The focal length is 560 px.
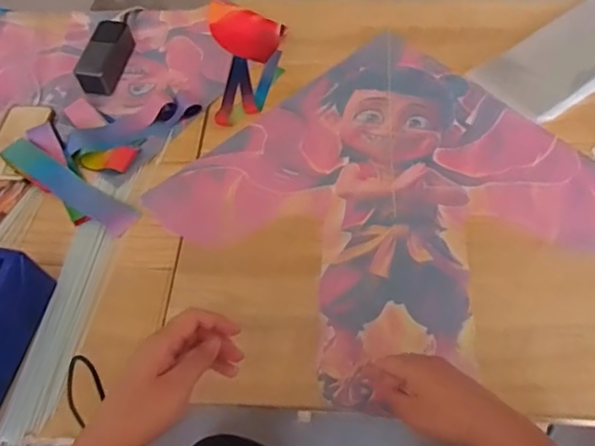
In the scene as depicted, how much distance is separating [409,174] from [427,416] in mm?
392

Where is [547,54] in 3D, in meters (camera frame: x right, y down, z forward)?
(0.409, -0.276, 0.916)

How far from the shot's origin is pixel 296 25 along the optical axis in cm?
99.4

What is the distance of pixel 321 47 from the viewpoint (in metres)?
0.972

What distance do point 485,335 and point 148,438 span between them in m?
0.425

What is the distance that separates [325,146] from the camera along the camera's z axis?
865 millimetres

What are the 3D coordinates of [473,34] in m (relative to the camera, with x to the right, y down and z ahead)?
(0.303, -0.324, 0.964)

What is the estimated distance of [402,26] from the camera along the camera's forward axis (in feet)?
3.226

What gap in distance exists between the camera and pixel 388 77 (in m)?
0.932

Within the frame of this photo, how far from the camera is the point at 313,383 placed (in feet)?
2.195

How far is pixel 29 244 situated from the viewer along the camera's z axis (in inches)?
31.45

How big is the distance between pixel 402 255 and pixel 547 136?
0.995ft

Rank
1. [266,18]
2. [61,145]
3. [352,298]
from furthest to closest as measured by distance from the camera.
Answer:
[266,18] > [61,145] > [352,298]

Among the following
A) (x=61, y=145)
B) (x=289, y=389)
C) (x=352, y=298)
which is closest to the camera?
(x=289, y=389)

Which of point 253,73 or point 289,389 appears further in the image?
point 253,73

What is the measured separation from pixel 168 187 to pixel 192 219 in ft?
0.241

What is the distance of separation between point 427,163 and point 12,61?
74.2cm

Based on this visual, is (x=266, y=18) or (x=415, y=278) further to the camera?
(x=266, y=18)

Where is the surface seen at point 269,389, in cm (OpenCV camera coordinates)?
(-3.3, 19.7, 66.2)

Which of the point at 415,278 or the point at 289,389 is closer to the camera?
the point at 289,389

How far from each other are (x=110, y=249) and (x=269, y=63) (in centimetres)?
41.9

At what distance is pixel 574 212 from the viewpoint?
2.519 ft

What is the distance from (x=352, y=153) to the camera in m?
0.854
